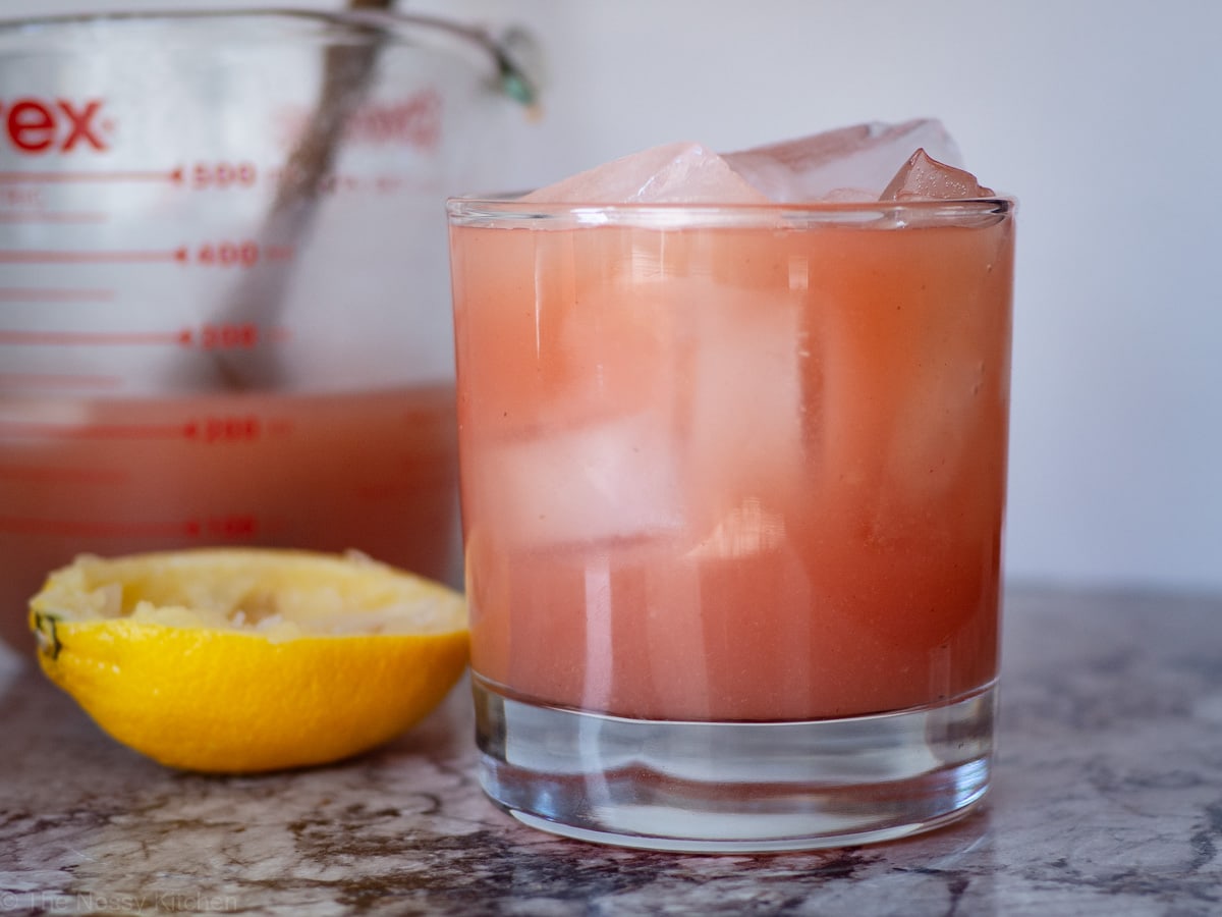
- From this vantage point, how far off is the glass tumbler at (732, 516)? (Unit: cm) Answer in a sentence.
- The glass tumbler at (732, 516) appears at a camera distance of 32.4 centimeters.
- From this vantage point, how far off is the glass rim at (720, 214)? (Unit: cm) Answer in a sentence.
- The glass rim at (720, 214) appears at a camera distance of 31.6 centimeters.
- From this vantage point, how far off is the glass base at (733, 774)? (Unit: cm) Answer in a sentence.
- The glass base at (733, 774) appears at a camera distance of 32.6 centimeters.
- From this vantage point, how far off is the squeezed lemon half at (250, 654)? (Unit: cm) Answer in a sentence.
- The squeezed lemon half at (250, 654) appears at a camera distance of 35.9 centimeters.
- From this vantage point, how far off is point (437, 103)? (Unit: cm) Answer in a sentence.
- Point (437, 103) appears at a camera distance of 44.8 centimeters.
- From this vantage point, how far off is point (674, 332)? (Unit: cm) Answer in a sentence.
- Point (674, 332) appears at a camera distance of 32.2 centimeters.
